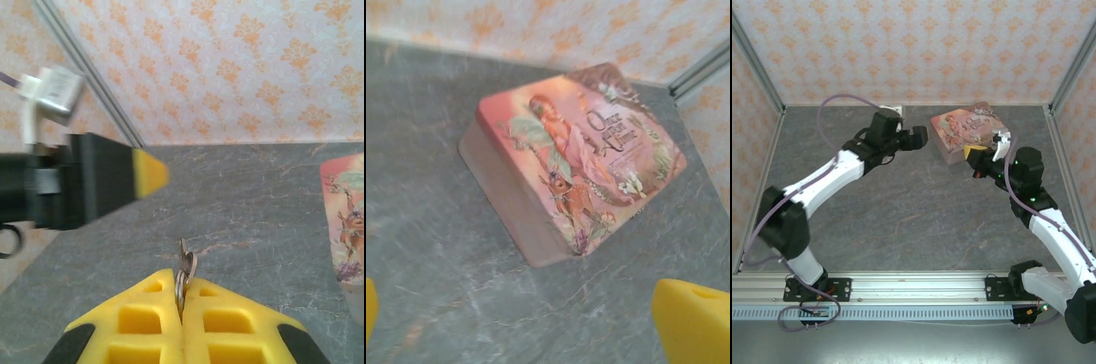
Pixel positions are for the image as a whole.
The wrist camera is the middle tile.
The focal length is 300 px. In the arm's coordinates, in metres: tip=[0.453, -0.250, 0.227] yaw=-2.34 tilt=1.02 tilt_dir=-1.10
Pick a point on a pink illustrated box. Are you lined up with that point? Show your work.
Pink illustrated box: at (575, 162)
Where the gripper would land, going straight down: (406, 321)
Error right in the picture ≈ 0.131 m
Error up in the picture ≈ 0.148 m
Picture right, in the arm's axes = (cos(yaw), sin(yaw)) = (cos(-2.34), sin(-2.34)) = (-0.696, -0.718)
Picture up, in the arm's axes = (-sin(yaw), cos(yaw)) = (0.718, -0.696)
Move = error right × picture right + error up × picture up = 0.131 × (-0.696, -0.718) + 0.148 × (0.718, -0.696) = (0.015, -0.197) m
New position = tip + move = (0.453, -0.250) + (0.015, -0.197) = (0.468, -0.447) m
Length of the move = √(0.015² + (-0.197)²) = 0.198 m
Lined up (within 0.02 m)? 0.198 ≥ 0.02, so no
